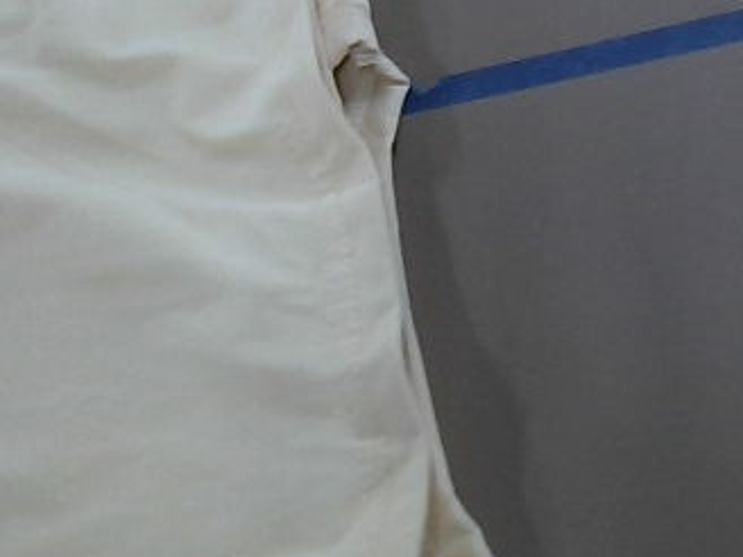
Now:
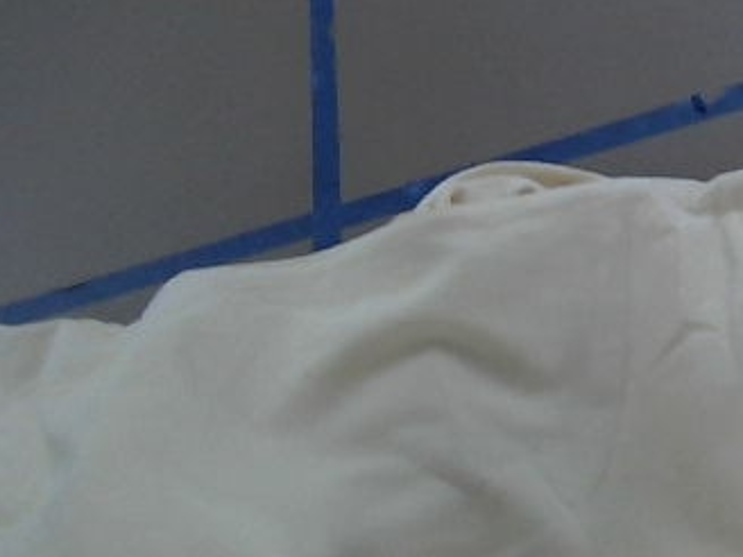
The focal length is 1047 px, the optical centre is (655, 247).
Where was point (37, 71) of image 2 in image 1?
out of view
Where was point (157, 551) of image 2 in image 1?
out of view
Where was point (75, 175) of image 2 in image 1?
out of view
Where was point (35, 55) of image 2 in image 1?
out of view
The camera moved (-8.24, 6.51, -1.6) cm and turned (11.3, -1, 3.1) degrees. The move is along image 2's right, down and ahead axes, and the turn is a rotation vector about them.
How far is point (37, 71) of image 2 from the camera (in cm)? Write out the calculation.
In image 1: out of view, so can't triangulate
Estimated depth ≈ 42.6 cm
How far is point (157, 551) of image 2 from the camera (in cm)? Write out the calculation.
In image 1: out of view, so can't triangulate
Estimated depth ≈ 27.6 cm
